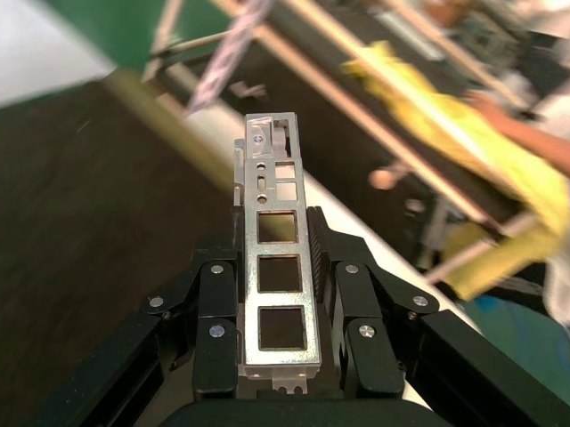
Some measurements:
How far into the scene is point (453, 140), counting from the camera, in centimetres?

95.7 cm.

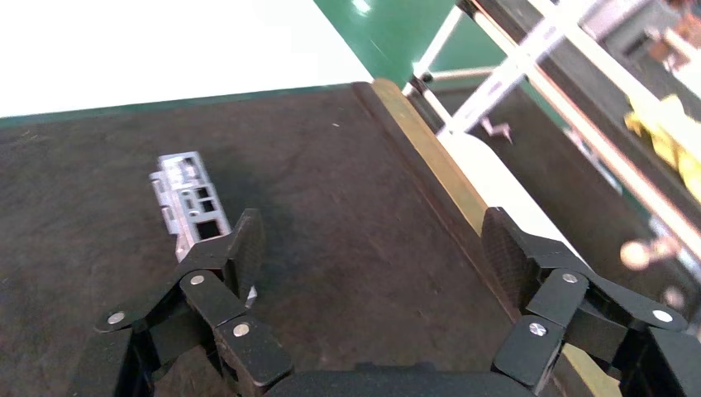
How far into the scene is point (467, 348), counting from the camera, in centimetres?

33.6 cm.

